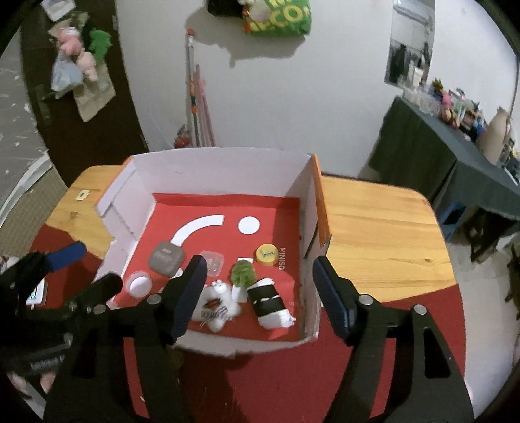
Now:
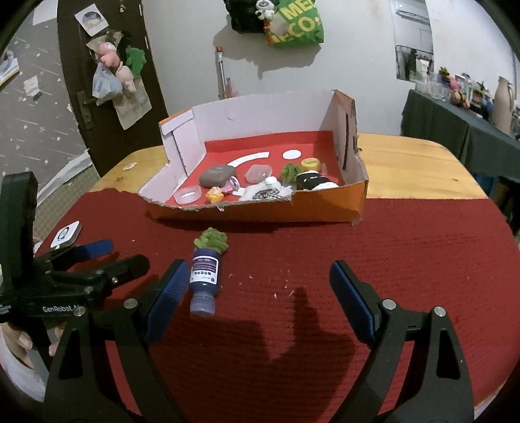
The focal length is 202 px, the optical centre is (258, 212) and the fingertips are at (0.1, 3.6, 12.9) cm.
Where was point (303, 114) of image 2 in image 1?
[268, 176]
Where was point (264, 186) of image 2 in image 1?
[213, 294]
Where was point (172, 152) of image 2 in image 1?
[115, 225]
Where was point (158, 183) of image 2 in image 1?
[106, 266]
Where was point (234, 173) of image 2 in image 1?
[183, 260]
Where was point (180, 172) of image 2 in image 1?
[127, 241]
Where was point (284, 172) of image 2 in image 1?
[235, 276]
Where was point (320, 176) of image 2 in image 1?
[273, 296]
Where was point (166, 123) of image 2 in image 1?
[104, 194]
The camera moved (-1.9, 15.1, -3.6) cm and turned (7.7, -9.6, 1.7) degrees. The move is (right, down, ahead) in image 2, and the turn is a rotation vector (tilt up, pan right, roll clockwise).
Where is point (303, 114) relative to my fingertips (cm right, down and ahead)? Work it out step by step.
Same point in image 1: (268, 176)
Lens distortion: too large to triangulate
Depth by eye ≈ 29.7 cm
Right of the camera ≈ 7.3 cm
Down from the camera ≈ -15.9 cm
From the fingertips = (right, down, depth) - fingertips = (7.3, -15.9, 29.7) - (0.1, 3.6, 12.9) = (7.2, -19.5, 16.8) cm
Between the fingers? no
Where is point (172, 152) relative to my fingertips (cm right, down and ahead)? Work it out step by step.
Same point in image 1: (115, 225)
Lens distortion: too large to triangulate
Depth by eye ≈ 29.3 cm
Right of the camera ≈ -13.8 cm
Down from the camera ≈ -9.6 cm
From the fingertips = (right, down, depth) - fingertips = (-13.8, -9.6, 29.3) - (0.1, 3.6, 12.9) = (-13.9, -13.2, 16.4) cm
Between the fingers? no
